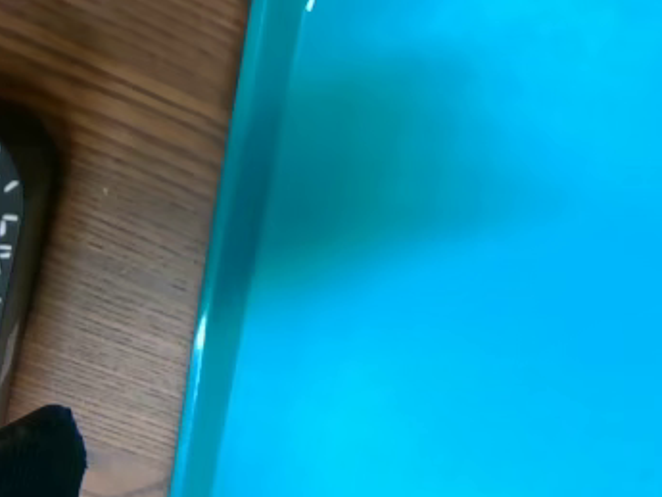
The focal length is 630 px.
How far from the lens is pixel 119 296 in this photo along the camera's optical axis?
0.251 meters

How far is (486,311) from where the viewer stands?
0.814ft

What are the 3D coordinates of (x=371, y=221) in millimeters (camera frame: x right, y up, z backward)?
(16, 10, -235)

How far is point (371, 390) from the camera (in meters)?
0.263

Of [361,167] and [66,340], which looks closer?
[361,167]

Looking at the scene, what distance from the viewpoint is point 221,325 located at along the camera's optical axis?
0.244m

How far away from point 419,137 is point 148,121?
0.316 ft

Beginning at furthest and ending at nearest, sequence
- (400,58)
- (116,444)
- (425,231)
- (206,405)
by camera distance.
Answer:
(116,444)
(206,405)
(425,231)
(400,58)

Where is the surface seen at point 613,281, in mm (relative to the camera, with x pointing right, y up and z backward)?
(113, -13, -242)

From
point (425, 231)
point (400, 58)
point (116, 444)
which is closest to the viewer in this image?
point (400, 58)

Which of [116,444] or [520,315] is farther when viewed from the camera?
[116,444]

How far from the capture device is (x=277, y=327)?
0.828 ft

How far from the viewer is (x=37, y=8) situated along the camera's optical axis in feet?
0.691

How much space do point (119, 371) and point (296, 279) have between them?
0.277ft

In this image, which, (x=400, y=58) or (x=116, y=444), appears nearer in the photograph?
(x=400, y=58)

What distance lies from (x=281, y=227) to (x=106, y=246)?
6.7 cm

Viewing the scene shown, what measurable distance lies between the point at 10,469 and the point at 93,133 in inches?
6.53

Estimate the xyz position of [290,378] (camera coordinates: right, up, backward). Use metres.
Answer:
(-0.016, -0.053, -0.262)

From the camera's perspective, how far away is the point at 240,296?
0.245m

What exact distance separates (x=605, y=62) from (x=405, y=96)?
0.072m

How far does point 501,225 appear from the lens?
234 mm

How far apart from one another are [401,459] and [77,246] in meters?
0.161

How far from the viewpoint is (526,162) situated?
0.736 feet
